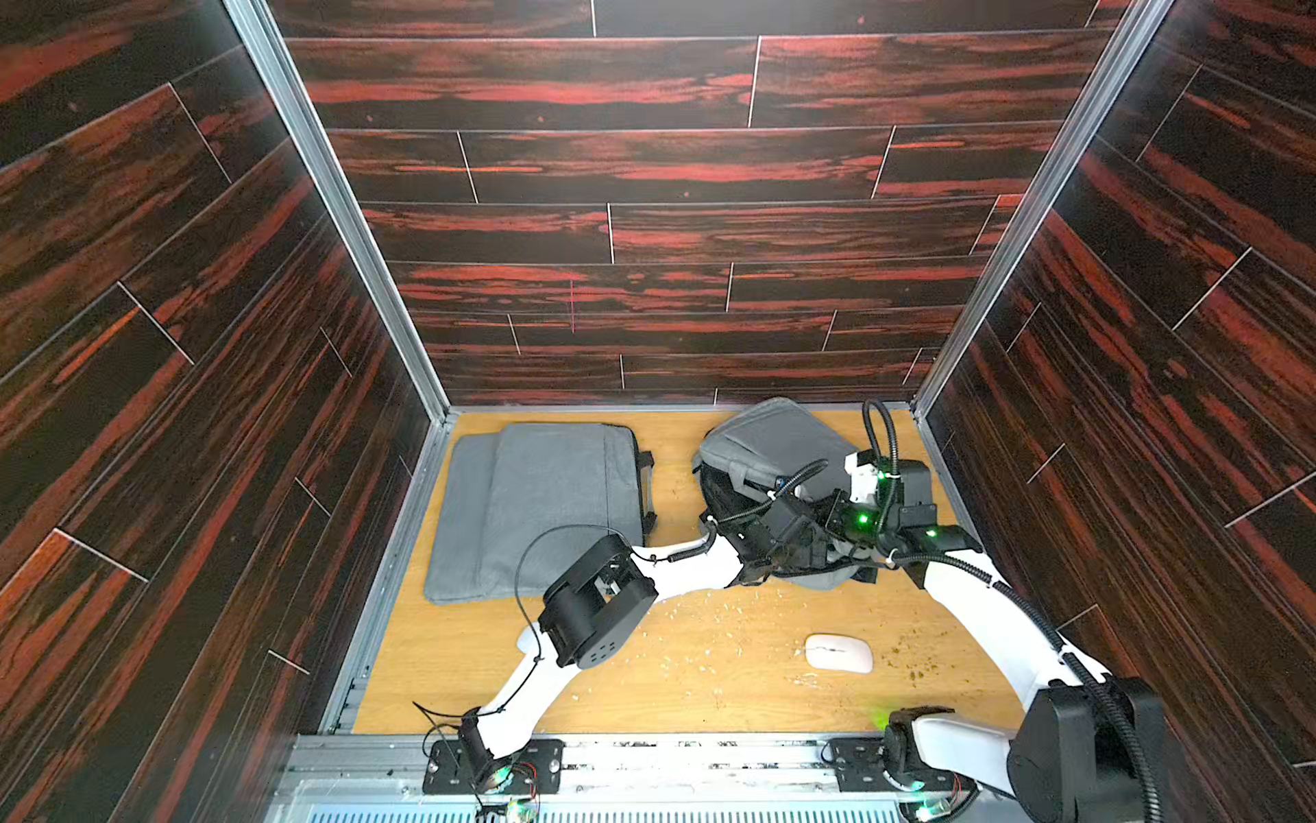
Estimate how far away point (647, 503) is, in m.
1.031
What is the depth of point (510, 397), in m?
1.211
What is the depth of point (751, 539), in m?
0.749
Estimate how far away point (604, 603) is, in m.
0.575
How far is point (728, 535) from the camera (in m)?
0.706
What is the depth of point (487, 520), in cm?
94.5
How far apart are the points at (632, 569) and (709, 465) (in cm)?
46.8
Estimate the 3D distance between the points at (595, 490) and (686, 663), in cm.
36.2
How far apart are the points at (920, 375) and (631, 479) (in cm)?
73.2
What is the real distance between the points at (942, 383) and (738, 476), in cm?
59.3
